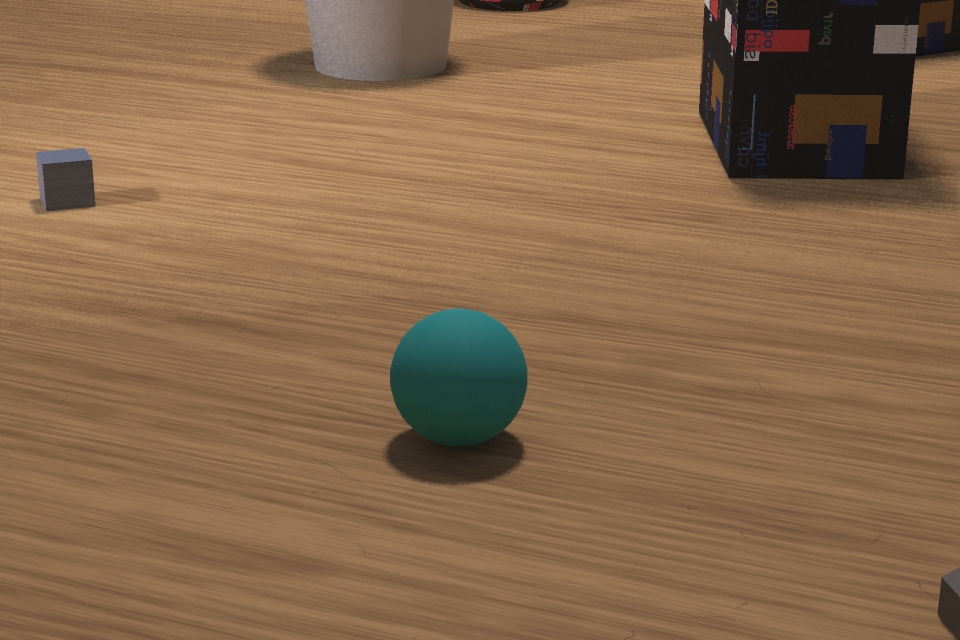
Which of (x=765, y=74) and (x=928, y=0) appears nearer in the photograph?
(x=765, y=74)

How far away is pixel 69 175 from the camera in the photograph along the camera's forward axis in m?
0.58

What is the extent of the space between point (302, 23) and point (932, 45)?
1.046 ft

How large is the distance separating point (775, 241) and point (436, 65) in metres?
0.27

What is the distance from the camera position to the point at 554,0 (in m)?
0.93

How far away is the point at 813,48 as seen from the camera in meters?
0.61

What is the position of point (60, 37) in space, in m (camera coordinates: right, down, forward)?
(-0.210, -0.141, 0.856)

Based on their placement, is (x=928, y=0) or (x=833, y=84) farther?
(x=928, y=0)

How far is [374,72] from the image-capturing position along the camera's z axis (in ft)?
2.52

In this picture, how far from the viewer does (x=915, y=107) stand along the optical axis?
0.73 metres

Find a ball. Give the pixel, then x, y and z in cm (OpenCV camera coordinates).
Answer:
[458, 377], at (-0.5, 1.3, 39.0)

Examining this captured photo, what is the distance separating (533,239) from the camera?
1.828 feet

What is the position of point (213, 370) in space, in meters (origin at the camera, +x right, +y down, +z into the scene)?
(-0.070, 0.013, 0.452)

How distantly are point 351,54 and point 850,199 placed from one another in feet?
0.86

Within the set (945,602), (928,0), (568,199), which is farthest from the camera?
(928,0)

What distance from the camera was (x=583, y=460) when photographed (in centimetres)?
40.2

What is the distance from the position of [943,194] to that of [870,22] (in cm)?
6.6

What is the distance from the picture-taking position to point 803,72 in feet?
2.00
